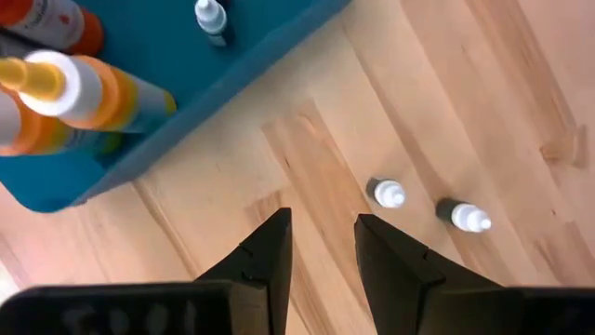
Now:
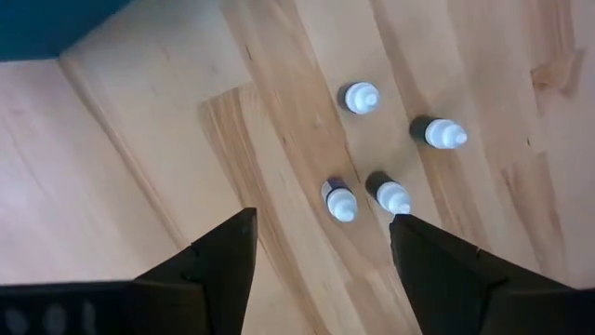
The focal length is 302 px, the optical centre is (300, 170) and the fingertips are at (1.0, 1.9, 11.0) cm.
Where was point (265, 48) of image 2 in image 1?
[300, 157]
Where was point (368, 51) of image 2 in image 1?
[389, 147]
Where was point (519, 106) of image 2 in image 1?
[536, 180]
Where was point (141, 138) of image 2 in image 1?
[198, 239]
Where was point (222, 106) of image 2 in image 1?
[267, 207]
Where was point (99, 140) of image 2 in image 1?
[160, 241]
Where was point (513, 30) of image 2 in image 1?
[515, 116]
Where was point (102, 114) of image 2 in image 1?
[165, 221]
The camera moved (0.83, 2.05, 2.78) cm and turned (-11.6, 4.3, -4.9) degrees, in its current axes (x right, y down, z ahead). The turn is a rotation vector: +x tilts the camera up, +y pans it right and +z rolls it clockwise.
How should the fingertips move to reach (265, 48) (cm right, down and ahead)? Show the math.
Match in image 1: (300, 157)
Lens distortion: small
With the camera's turn undone = (300, 157) rotated by (11.6, -4.3, 4.9) degrees = (281, 93)
Shift in y = 93 - 48 = 45 px
Pixels from centre = 93 - 170 = -77 px
Depth = (focal length * move down - pixels from centre * move ahead) / shift = (302 * 2.05 - (-77) * 2.78) / 45 = (619.1 - (-214.06)) / 45 = 833.16 / 45 = 18.5 cm
Right of the camera = (x - centre x) * depth / focal length = (265 - 300) * 18.5 / 302 = -2.1 cm
Down from the camera = (y - centre y) * depth / focal length = (48 - 170) * 18.5 / 302 = -7.5 cm
From the fingertips = (right, down, depth) - fingertips = (-2.1, -7.5, 18.5) - (1.0, 1.9, 11.0) = (-3.1, -9.4, 7.5) cm
Would the fingertips close on that exact spot? no
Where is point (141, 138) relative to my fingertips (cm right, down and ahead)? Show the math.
Match in image 1: (198, 239)
Lens distortion: small
With the camera's turn undone = (198, 239) rotated by (11.6, -4.3, 4.9) degrees = (172, 168)
Shift in x = 172 - 141 = 31 px
Pixels from centre = 172 - 300 = -128 px
Depth = (focal length * move right - pixels from centre * move ahead) / shift = (302 * 0.83 - (-128) * 2.78) / 31 = (250.66 - (-355.84)) / 31 = 606.5 / 31 = 19.6 cm
Right of the camera = (x - centre x) * depth / focal length = (141 - 300) * 19.6 / 302 = -10.3 cm
Down from the camera = (y - centre y) * depth / focal length = (138 - 170) * 19.6 / 302 = -2.1 cm
From the fingertips = (right, down, depth) - fingertips = (-10.3, -2.1, 19.6) - (1.0, 1.9, 11.0) = (-11.3, -4.0, 8.6) cm
Would the fingertips close on that exact spot? no
